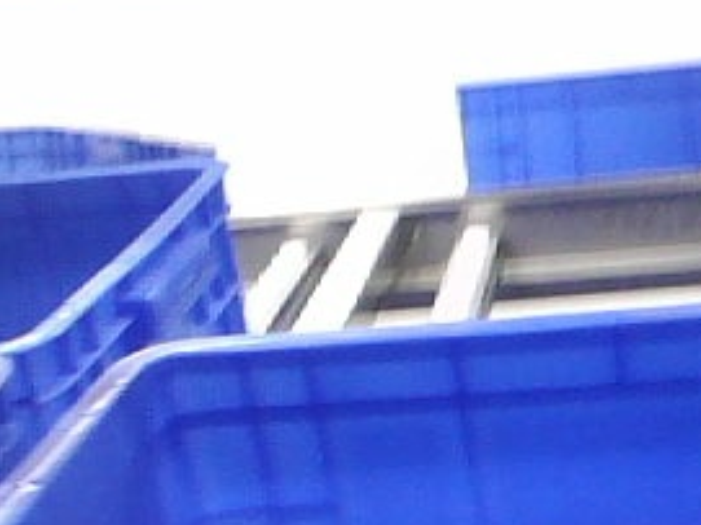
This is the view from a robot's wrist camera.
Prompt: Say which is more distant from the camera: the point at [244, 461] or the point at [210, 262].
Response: The point at [210, 262]

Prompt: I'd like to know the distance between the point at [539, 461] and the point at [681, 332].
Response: 87 millimeters

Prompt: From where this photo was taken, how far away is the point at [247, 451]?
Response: 576 millimeters

